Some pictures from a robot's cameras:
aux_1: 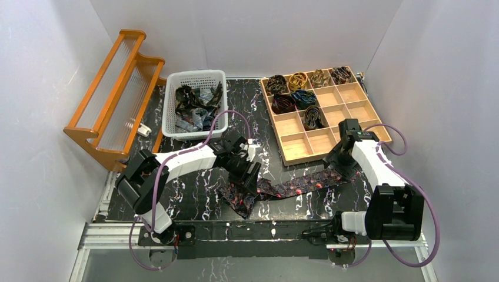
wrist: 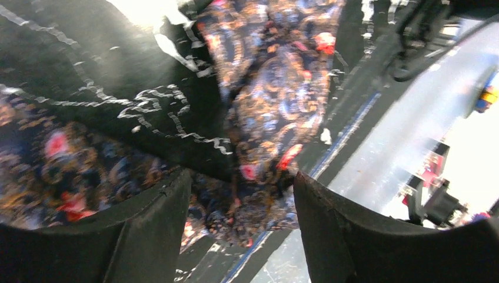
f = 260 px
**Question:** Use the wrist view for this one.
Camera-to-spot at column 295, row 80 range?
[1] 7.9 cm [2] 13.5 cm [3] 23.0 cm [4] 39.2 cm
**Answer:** 2

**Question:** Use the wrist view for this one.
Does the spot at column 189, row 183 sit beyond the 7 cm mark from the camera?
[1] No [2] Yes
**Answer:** 2

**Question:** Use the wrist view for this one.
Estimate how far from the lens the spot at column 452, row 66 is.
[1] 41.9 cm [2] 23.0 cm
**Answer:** 1

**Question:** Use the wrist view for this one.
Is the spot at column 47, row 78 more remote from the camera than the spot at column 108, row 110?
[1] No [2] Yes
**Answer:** 1

